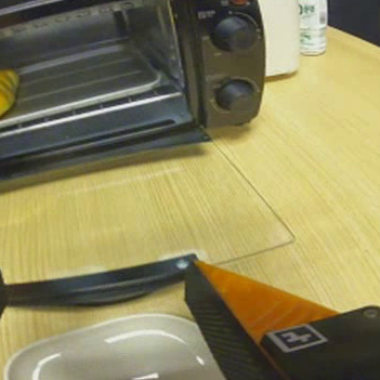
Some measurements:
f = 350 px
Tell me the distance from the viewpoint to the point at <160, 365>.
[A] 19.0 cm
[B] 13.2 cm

[A]

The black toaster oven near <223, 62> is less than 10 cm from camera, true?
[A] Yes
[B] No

[B]

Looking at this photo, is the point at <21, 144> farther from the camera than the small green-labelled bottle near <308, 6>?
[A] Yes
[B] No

[B]

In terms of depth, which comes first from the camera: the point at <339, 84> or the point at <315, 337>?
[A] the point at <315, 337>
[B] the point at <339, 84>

[A]

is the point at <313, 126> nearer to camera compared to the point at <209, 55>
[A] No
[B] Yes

[A]

